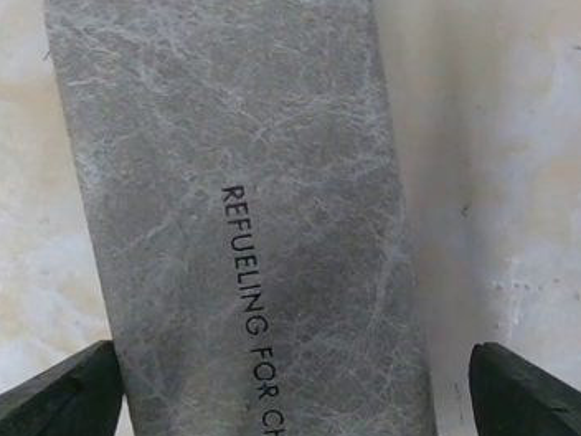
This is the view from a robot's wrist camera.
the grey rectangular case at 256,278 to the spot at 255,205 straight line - 1.5 centimetres.
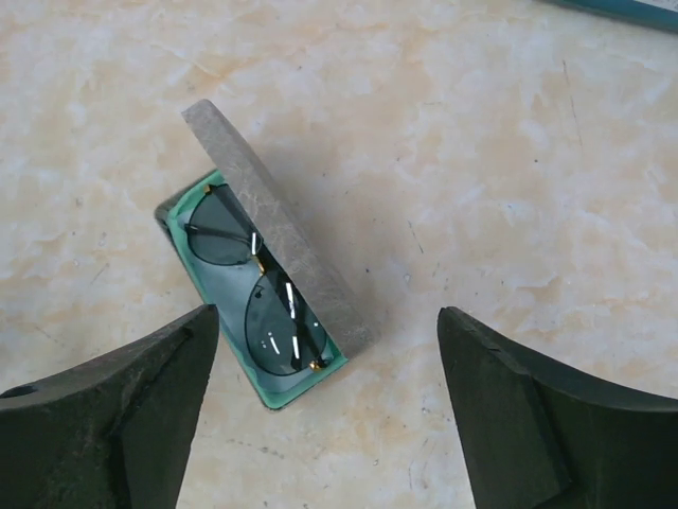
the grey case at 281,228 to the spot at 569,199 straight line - 19.4 centimetres.
